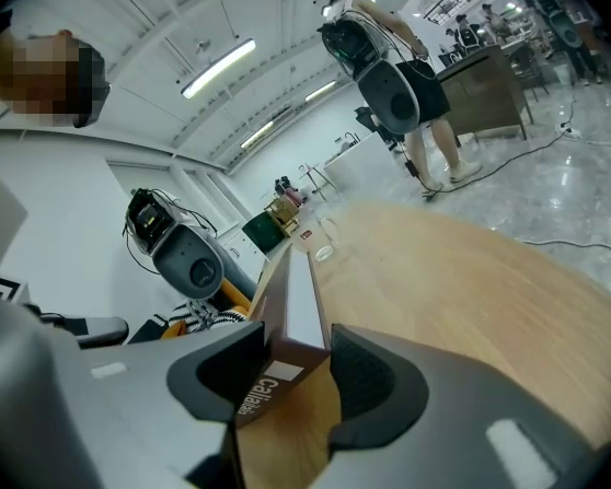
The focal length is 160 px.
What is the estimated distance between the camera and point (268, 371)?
89mm

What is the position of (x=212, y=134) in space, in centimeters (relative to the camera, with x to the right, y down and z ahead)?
(-202.4, -246.0, 293.7)

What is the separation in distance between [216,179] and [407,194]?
14.022ft

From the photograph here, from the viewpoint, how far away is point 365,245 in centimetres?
31.8

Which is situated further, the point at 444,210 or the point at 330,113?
the point at 330,113

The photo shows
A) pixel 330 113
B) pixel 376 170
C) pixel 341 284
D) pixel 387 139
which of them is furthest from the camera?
pixel 330 113

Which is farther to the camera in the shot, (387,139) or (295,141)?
(295,141)

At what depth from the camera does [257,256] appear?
1986mm

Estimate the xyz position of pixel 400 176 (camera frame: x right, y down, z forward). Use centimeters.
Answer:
(107.5, -76.3, 166.0)

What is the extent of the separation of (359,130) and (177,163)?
4.623 metres

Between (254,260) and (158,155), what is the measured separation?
8.197 ft

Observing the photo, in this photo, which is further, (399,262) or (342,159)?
(342,159)

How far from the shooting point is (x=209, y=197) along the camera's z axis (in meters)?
3.151

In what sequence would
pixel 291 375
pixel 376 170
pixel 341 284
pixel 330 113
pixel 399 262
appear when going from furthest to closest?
pixel 330 113 → pixel 376 170 → pixel 341 284 → pixel 399 262 → pixel 291 375

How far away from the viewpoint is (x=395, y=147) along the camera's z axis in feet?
8.460

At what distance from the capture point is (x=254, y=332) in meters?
0.086

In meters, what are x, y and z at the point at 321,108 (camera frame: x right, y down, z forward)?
(0.493, -3.898, 3.953)

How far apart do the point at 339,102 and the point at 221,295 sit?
220.22 inches

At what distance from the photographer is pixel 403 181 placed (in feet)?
5.003

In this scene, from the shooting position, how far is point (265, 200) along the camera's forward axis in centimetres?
274.9

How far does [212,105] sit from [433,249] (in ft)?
11.725

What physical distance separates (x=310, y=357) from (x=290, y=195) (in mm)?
4730

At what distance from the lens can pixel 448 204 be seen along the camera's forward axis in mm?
835
